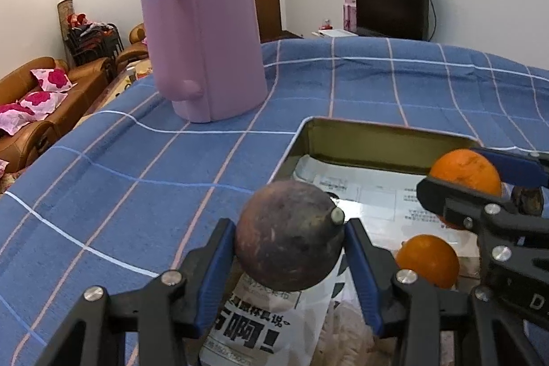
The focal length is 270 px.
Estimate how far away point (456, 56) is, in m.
0.357
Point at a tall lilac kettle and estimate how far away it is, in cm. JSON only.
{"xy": [208, 38], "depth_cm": 28.0}
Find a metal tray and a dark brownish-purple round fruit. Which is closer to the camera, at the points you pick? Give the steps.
Metal tray: at (386, 130), depth ≈ 20.9 cm
Dark brownish-purple round fruit: at (284, 252), depth ≈ 9.7 cm
Comparison: 9.7 < 20.9
Closer to the camera: dark brownish-purple round fruit
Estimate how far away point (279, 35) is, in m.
4.179
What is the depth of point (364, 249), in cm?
9.3
